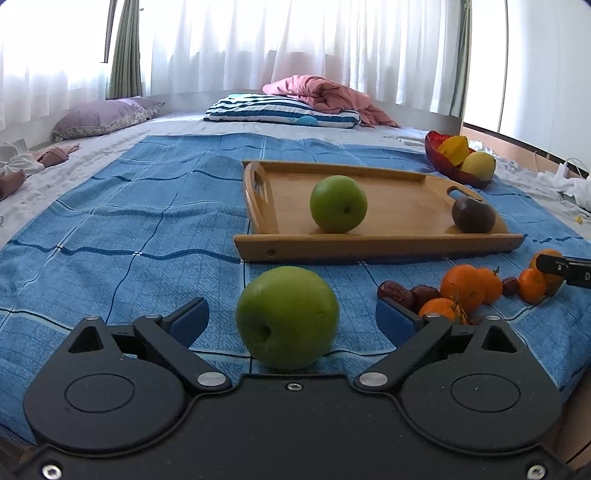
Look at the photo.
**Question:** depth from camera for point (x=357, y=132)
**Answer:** I'd estimate 109.6 cm.

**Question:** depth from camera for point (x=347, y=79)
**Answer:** I'd estimate 157.5 cm.

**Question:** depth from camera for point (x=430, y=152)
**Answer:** I'd estimate 62.4 cm.

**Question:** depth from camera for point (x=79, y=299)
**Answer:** I'd estimate 16.7 cm.

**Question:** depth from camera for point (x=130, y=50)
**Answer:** I'd estimate 114.6 cm.

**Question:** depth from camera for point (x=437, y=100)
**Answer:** I'd estimate 163.0 cm.

